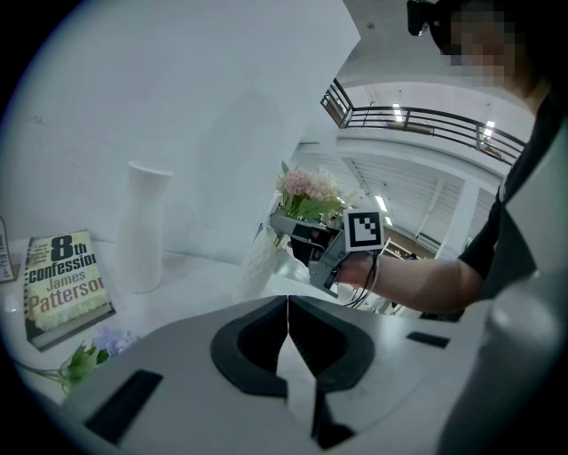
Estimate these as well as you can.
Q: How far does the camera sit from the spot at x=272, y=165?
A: 41 cm.
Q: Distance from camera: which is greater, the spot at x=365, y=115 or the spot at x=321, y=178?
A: The spot at x=365, y=115.
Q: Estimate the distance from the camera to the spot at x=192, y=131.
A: 24 cm.
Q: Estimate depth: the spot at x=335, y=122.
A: 223 cm.
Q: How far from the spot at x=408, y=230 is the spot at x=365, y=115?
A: 425 cm.
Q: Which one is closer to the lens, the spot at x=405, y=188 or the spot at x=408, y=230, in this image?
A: The spot at x=405, y=188.
